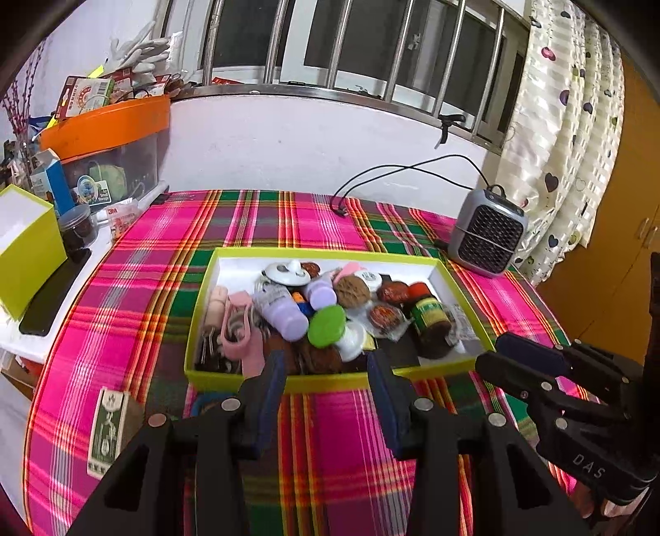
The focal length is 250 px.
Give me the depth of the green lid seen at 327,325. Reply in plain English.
The depth is 17.8 cm.
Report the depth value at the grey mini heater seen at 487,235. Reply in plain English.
Approximately 32.8 cm.
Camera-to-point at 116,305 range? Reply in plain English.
21.0 cm from the camera.
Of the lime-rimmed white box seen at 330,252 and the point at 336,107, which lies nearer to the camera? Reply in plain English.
The lime-rimmed white box seen at 330,252.
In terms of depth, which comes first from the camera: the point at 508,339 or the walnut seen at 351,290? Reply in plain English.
That's the point at 508,339.
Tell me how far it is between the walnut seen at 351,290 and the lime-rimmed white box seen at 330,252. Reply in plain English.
Estimated: 8.9 cm.
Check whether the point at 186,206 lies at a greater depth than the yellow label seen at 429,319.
Yes.
